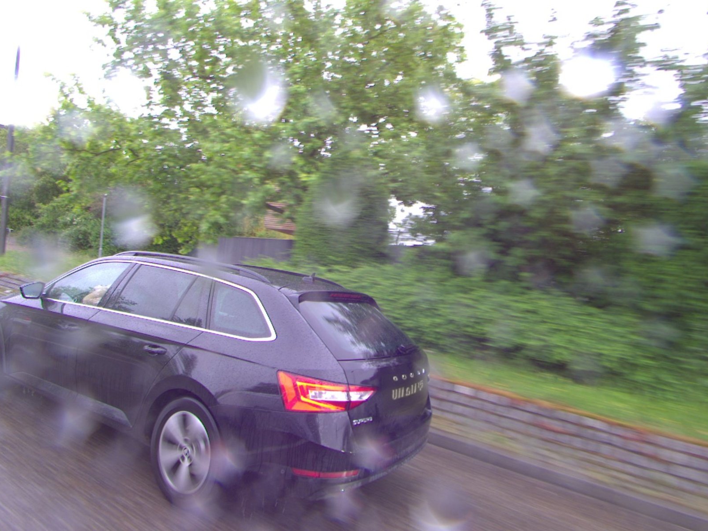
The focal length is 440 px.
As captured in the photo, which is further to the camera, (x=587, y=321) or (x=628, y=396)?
(x=587, y=321)

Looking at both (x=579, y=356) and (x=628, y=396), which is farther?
(x=579, y=356)

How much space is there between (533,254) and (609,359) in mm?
1924

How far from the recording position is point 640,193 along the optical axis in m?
5.87

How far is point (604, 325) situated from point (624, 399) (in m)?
1.07

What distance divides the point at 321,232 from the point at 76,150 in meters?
10.2

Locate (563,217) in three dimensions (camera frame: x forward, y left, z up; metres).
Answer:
(6.22, -2.98, 0.65)

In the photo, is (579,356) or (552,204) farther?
(552,204)

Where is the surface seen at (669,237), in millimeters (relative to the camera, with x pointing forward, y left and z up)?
(5373, -3879, 332)

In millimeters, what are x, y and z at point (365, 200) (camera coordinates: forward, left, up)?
(9064, -242, 1285)

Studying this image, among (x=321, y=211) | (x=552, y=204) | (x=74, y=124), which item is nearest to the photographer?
(x=552, y=204)

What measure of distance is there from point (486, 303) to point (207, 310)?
4.62 metres

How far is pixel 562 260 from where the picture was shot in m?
7.11

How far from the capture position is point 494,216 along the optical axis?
800 centimetres

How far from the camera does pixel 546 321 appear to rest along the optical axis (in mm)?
5896

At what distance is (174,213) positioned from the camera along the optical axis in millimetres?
17595

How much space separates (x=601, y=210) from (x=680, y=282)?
1.23 meters

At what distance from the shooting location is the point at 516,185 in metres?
6.03

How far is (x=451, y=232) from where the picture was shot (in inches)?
309

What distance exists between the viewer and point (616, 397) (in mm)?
4818

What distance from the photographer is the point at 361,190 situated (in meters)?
9.10

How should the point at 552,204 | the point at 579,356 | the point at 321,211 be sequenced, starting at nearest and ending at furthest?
the point at 579,356
the point at 552,204
the point at 321,211

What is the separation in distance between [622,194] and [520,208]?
1.34 metres
